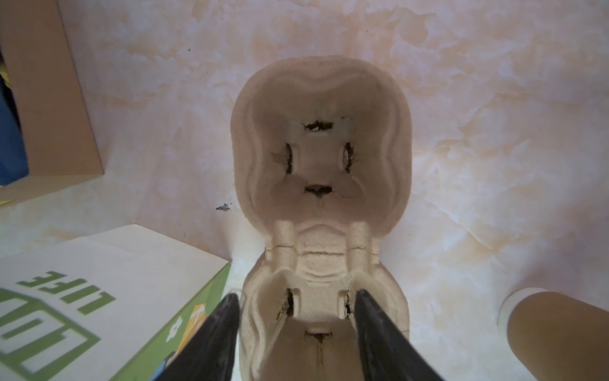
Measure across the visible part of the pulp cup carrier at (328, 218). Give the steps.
Actual size: about 9.2 cm
Endpoints: (247, 219), (400, 218)
Size in the image = sqrt((400 - 247)^2 + (219 - 218)^2) = 153 px
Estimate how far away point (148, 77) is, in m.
0.213
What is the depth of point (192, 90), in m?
0.210
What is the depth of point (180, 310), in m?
0.136
